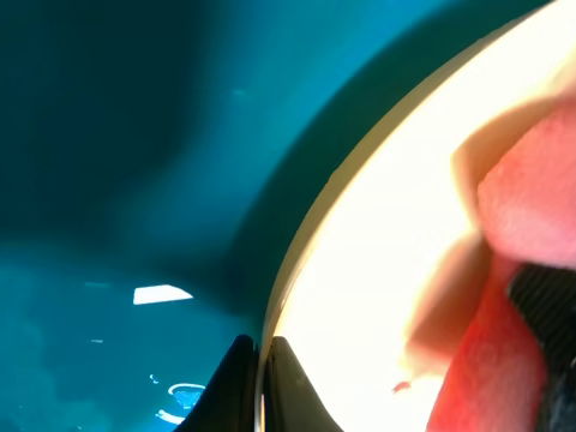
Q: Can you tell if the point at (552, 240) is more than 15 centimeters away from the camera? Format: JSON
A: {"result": false}
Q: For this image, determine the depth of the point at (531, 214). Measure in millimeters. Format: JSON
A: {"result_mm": 91}
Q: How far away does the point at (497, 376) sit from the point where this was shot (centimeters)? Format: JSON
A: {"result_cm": 9.7}
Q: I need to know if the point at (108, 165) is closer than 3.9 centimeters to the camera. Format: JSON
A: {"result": false}
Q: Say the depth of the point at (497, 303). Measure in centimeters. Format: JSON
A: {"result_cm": 10.5}
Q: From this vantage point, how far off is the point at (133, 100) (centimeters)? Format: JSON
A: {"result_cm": 7.2}
